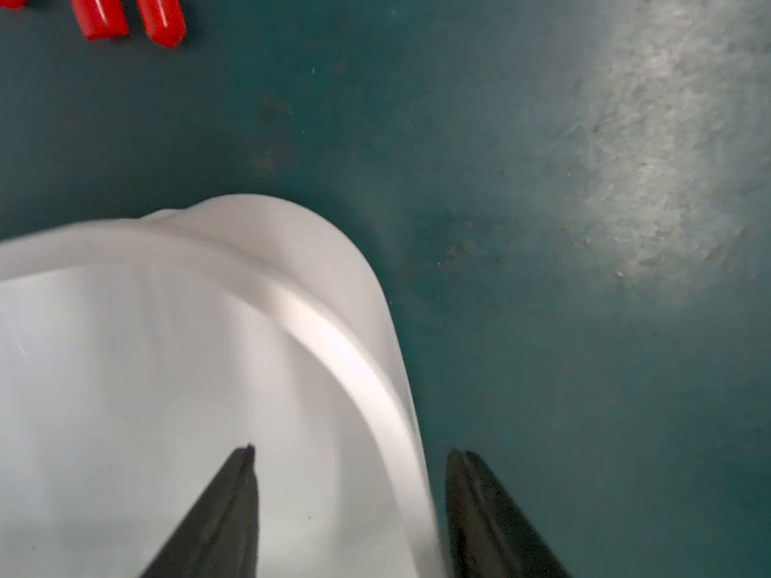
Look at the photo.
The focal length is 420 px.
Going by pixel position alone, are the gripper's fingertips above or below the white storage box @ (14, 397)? below
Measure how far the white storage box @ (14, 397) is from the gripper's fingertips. 14.6 centimeters
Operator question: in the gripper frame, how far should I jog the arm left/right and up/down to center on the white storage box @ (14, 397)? left 13.1 centimeters and down 3.4 centimeters
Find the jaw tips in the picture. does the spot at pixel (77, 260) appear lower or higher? higher
